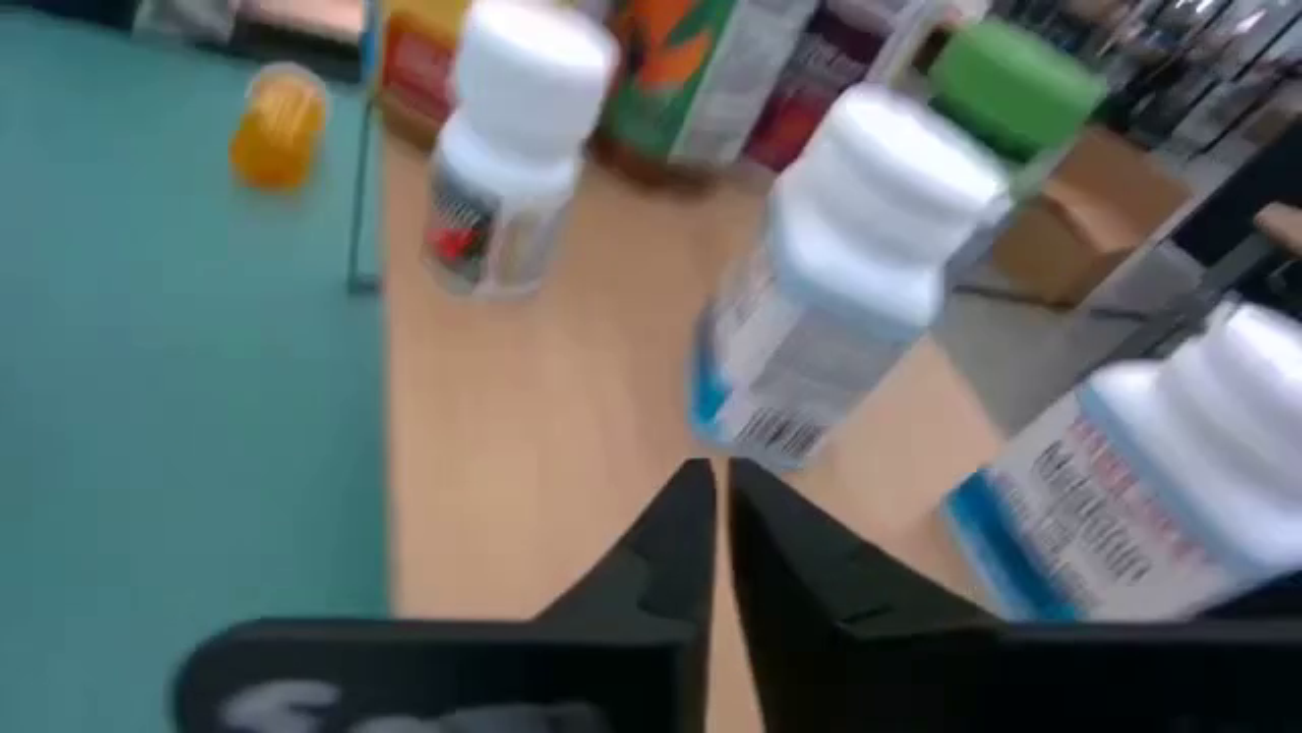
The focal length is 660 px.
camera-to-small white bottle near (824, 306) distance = 5 inches
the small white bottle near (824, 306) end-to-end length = 4 inches
